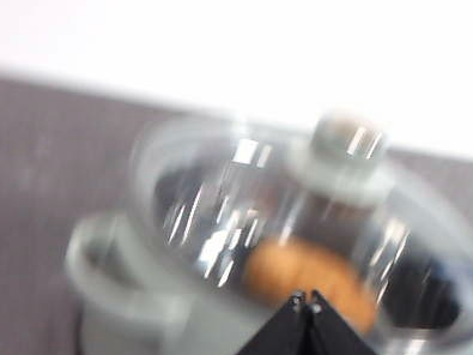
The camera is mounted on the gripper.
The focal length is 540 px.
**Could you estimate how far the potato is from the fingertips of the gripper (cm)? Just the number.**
22.0

